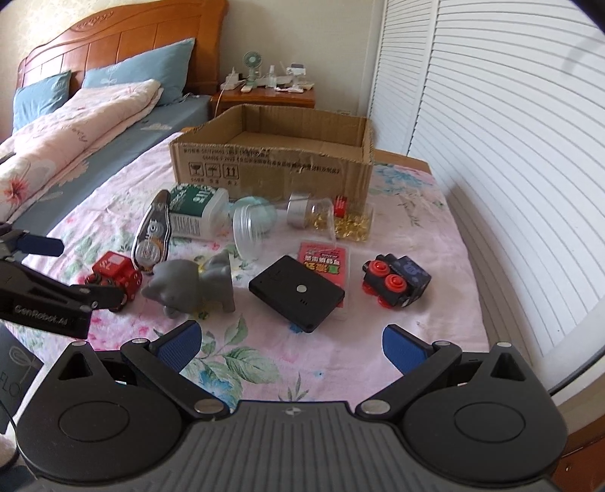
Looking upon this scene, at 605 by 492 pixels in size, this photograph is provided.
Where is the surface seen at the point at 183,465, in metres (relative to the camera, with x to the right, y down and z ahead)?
(-0.019, 0.036, 0.037)

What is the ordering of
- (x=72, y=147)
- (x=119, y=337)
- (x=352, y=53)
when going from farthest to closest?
(x=352, y=53), (x=72, y=147), (x=119, y=337)

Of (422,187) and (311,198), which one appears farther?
(422,187)

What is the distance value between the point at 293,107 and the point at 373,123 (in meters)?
1.059

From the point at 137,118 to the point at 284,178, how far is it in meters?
0.964

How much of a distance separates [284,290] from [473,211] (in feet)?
1.532

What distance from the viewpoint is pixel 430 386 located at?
0.064 metres

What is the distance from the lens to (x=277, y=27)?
3.740 feet

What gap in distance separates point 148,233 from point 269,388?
189 mm

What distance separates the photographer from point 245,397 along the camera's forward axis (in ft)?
0.593

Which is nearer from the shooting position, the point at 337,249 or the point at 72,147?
the point at 337,249

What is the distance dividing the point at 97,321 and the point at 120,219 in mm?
165

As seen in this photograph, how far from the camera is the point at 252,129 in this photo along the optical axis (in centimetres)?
51.7

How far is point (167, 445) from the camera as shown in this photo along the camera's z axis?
41 millimetres

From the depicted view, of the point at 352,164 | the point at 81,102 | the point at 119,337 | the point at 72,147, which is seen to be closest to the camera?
the point at 119,337

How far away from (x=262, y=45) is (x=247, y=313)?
155.7cm

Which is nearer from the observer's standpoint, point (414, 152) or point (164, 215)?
point (164, 215)

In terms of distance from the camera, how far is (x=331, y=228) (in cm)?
28.0

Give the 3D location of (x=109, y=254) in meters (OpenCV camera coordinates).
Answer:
(-0.183, -0.004, 0.237)

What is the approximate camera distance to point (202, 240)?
0.983 feet

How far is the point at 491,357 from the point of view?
6.9cm

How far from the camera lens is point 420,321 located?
0.231m

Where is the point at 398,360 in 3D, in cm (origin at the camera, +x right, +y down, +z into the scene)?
(4.6, 4.5, 11.3)
